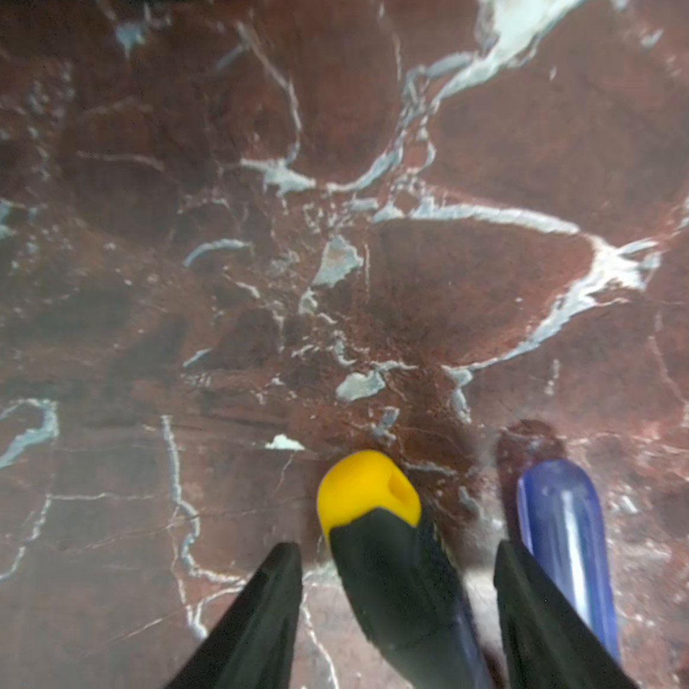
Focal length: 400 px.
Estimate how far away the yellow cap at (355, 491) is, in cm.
9.2
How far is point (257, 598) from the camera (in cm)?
7.4
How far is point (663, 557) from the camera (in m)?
0.112
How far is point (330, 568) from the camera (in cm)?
11.3
